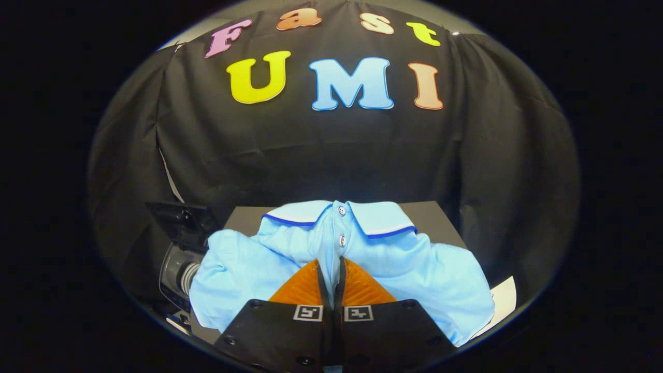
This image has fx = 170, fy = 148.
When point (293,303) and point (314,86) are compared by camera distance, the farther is point (314,86).
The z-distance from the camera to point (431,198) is 87.0 centimetres.
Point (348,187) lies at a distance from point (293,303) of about 79.6 centimetres.
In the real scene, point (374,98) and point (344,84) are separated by 14.7 centimetres, point to point.
